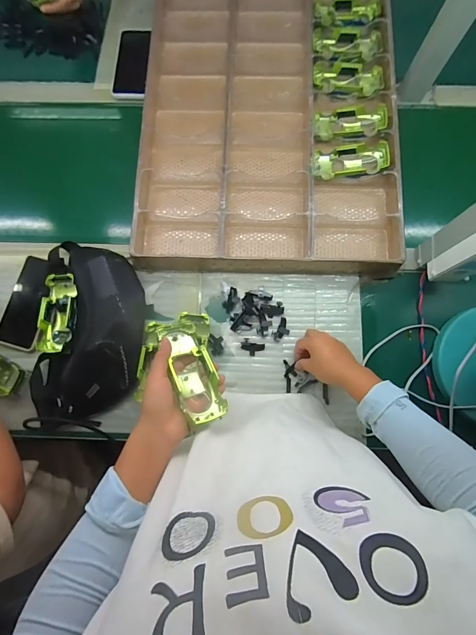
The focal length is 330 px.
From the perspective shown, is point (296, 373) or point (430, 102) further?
point (430, 102)

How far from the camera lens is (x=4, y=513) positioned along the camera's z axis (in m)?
0.440

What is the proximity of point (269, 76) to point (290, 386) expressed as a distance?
1.961 feet

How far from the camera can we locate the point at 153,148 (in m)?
0.622

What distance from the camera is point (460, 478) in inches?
13.49

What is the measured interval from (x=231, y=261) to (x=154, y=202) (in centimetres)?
18.8

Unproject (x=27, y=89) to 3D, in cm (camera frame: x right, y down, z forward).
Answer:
(-42.6, -46.1, 66.8)

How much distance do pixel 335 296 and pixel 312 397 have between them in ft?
0.591

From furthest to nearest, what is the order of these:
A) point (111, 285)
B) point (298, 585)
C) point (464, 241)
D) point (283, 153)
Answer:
point (283, 153) → point (111, 285) → point (464, 241) → point (298, 585)

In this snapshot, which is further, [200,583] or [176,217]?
[176,217]

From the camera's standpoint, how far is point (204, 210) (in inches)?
23.85

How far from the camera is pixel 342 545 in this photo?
0.187m

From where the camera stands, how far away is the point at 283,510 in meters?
0.221

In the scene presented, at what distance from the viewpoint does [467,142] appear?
24.09 inches

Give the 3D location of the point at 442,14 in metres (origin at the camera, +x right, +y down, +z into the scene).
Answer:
(0.316, -0.468, 0.511)

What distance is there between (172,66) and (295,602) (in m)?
0.834

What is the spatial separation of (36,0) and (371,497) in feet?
2.891

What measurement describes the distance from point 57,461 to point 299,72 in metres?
0.901

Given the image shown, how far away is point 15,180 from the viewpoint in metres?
1.450

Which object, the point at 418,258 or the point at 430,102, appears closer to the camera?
the point at 418,258

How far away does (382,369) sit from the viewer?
55.2cm

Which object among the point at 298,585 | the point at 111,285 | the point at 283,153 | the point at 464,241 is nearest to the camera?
the point at 298,585

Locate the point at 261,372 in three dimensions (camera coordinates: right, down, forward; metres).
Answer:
(0.039, 0.092, 0.558)
